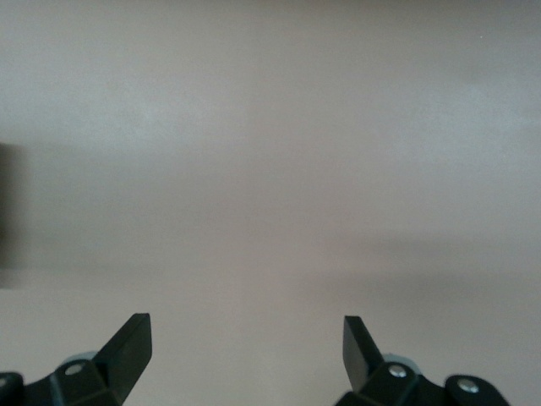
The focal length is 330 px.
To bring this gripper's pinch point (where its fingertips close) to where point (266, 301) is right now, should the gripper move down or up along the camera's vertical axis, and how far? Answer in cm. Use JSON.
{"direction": "down", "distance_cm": 10.9}

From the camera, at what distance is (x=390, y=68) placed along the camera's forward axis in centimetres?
51.6

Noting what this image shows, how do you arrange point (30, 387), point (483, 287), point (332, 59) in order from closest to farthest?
point (30, 387) → point (332, 59) → point (483, 287)

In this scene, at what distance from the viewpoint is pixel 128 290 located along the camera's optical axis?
1.864 ft

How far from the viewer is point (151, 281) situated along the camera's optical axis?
1.855ft

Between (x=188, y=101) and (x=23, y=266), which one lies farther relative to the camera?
(x=23, y=266)

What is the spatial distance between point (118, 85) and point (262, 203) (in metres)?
0.300

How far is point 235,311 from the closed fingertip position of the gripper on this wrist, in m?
0.430

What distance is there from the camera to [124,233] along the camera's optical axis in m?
0.555

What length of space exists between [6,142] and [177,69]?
0.312 metres

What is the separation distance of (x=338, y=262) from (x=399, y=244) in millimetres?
107

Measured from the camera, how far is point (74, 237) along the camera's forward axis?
1.826 feet

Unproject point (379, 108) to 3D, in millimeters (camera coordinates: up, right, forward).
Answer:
(154, 172, 524)

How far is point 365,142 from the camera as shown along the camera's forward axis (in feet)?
1.742

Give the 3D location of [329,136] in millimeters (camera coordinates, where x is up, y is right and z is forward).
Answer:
(110, 92, 531)

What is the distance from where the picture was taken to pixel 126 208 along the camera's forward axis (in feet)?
1.802

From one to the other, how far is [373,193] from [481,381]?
463 millimetres

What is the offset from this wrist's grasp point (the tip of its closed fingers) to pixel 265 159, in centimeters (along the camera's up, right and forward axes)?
(13.3, -0.2, 37.2)

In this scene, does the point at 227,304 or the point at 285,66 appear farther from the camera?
the point at 227,304

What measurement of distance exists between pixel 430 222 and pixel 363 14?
1.150 ft

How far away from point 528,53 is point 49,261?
2.823ft

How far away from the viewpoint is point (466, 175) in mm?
536

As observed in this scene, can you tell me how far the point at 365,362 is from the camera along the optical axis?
0.374 feet

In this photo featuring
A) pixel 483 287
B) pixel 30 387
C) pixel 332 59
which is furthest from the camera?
pixel 483 287

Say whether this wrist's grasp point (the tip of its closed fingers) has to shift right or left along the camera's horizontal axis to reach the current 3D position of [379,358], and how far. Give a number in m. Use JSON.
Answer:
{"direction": "right", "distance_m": 0.049}

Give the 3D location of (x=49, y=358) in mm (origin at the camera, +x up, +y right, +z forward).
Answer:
(-278, -404, 586)

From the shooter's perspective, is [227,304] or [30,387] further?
[227,304]
